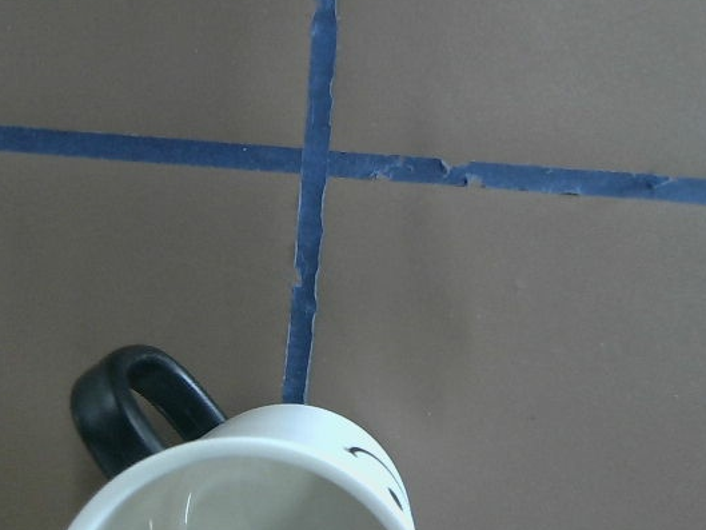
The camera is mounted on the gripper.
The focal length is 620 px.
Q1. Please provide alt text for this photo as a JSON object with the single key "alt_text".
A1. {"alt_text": "A white mug with a black handle on a brownish-grey surface marked with two crossing strips of blue tape."}

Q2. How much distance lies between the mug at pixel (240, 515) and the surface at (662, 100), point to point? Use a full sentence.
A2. distance from the mug at pixel (240, 515) to the surface at (662, 100) is roughly 21.5 cm

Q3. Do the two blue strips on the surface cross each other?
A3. Yes, they do.

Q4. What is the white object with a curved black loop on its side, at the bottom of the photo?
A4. It is a mug.

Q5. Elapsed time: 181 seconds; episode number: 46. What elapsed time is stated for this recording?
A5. The stated elapsed time is 181 seconds.

